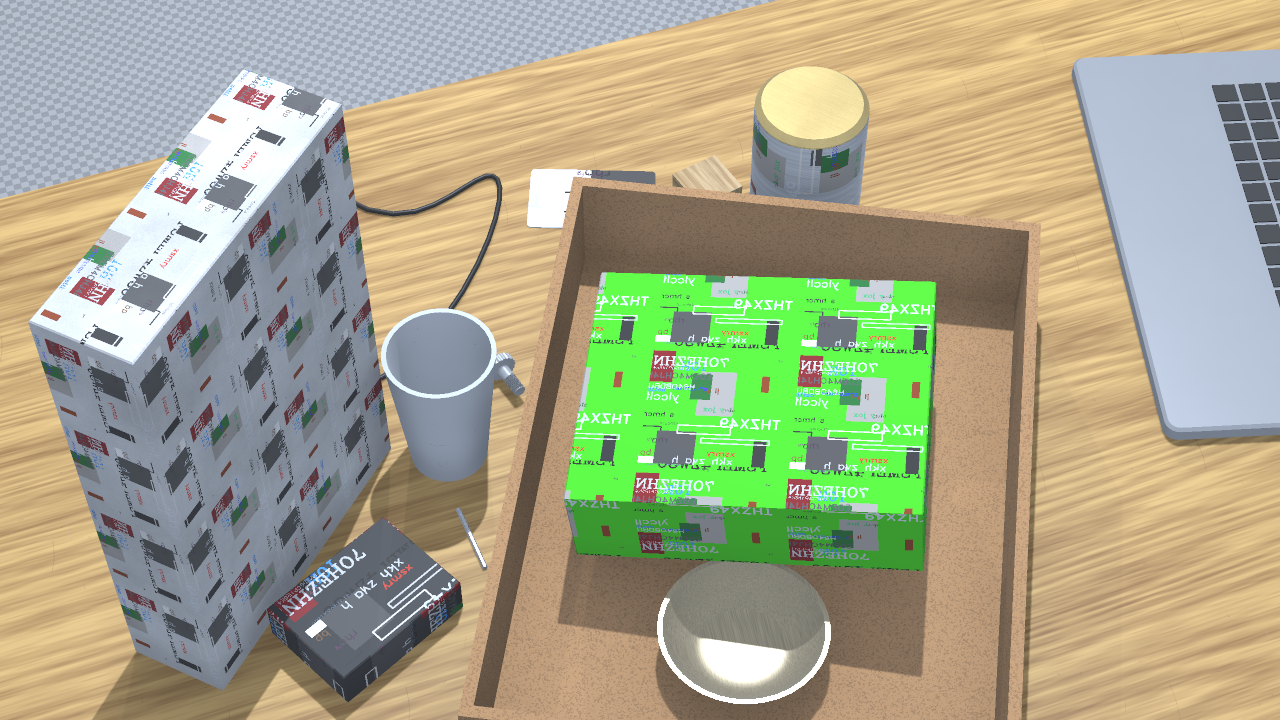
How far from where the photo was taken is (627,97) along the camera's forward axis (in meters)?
1.632

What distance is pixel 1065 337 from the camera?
1.495 m

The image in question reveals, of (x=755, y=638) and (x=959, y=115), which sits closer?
(x=755, y=638)

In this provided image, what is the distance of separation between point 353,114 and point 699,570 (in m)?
0.468

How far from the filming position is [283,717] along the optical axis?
1319mm

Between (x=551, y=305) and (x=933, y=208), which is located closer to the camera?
(x=551, y=305)

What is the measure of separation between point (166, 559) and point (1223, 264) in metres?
0.720

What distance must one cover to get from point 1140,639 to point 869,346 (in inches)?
9.23

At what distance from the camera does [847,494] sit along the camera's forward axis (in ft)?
4.260

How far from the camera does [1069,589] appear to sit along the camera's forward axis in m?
1.373

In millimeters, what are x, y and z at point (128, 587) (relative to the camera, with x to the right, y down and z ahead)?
(-286, 127, 1284)

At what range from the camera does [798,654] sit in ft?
4.374

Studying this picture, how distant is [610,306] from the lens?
139.8 centimetres

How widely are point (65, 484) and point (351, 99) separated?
3.944 feet

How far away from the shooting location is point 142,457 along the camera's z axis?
3.803 ft

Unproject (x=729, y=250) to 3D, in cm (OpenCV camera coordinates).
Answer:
(5.9, -7.2, 150.6)

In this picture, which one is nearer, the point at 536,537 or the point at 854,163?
the point at 536,537
